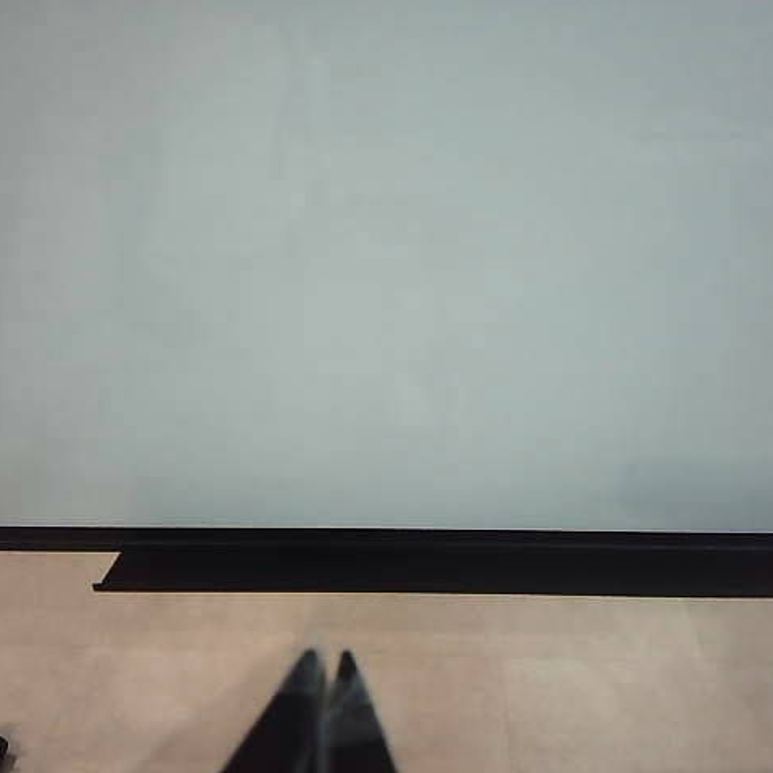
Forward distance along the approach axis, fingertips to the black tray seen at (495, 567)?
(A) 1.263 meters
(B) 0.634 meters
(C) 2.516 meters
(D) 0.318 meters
(D)
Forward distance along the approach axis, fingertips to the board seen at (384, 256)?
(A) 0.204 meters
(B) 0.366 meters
(B)
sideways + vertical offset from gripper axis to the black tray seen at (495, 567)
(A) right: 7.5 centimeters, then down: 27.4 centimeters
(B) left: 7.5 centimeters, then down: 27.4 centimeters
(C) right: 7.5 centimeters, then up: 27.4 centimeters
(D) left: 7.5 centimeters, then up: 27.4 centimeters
(A)
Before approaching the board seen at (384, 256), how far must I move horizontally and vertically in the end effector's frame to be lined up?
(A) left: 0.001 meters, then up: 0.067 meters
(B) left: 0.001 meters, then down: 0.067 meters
(B)
